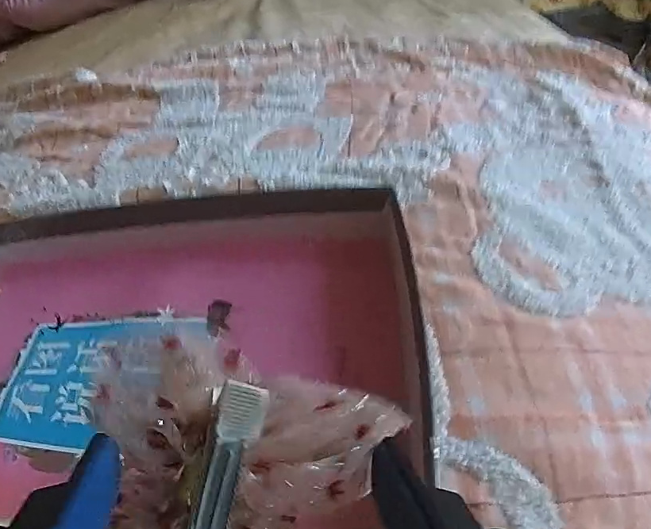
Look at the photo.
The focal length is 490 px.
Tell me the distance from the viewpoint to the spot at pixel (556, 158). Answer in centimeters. 37 centimeters.
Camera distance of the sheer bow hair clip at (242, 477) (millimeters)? 121 millimeters.
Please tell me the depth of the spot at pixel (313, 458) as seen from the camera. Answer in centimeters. 13 centimeters.
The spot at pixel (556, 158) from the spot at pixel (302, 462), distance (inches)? 14 inches.
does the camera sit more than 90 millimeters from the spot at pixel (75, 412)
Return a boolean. True
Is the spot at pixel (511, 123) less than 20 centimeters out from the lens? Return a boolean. False
